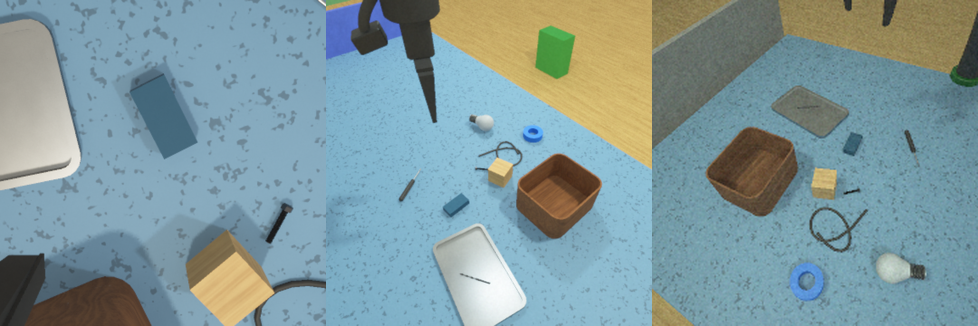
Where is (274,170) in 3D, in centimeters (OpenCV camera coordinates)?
(9.6, 0.7, 44.8)

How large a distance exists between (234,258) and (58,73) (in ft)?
0.658

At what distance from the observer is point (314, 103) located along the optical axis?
1.427 ft

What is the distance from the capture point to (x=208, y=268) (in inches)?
16.70

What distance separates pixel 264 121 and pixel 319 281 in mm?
155

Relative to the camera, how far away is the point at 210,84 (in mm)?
429

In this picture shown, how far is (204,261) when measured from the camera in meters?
0.442

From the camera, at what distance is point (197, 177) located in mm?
447

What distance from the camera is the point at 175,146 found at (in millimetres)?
423

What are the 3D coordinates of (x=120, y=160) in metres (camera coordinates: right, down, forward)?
(-0.036, -0.002, 0.441)

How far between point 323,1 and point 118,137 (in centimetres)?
19.6

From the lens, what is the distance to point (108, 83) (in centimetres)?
42.6

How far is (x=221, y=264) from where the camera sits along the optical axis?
1.359ft

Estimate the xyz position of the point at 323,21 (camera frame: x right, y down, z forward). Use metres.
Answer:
(0.128, -0.114, 0.420)

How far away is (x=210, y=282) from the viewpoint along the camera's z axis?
41.7 centimetres
